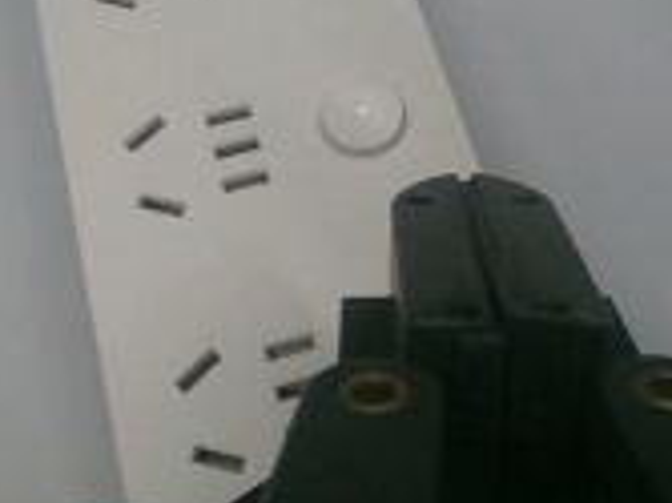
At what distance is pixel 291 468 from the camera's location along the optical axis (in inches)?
2.55

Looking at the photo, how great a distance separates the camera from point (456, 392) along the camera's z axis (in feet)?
0.254

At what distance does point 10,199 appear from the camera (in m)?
0.177

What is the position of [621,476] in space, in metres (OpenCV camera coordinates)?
(0.022, 0.017, 0.067)

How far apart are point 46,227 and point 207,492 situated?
0.072m

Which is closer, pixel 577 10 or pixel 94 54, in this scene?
pixel 94 54

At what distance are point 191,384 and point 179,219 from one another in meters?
0.027

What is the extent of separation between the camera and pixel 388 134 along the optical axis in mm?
146

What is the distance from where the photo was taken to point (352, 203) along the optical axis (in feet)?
0.470

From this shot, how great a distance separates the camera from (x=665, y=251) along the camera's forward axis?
175 mm

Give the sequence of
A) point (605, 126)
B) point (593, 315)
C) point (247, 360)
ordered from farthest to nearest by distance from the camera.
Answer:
point (605, 126) → point (247, 360) → point (593, 315)

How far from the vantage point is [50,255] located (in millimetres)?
173

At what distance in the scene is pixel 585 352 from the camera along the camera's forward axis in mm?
77

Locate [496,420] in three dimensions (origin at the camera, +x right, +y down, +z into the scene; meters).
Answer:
(0.014, 0.015, 0.077)

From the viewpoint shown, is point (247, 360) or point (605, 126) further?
point (605, 126)

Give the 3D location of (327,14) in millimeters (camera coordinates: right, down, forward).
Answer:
(-1, -43, 155)

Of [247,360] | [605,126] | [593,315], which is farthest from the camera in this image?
[605,126]

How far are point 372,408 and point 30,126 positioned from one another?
0.442 ft

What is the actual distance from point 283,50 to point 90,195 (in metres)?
0.041

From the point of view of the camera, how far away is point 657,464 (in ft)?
0.206

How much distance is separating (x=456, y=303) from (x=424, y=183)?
1.40 inches

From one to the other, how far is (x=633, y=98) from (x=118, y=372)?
0.122 metres

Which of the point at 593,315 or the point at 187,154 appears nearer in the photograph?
the point at 593,315
